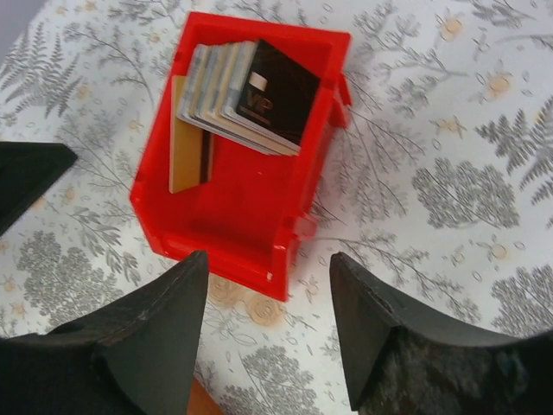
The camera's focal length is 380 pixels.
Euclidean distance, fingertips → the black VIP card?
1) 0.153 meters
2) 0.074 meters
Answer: 1) 0.153 meters
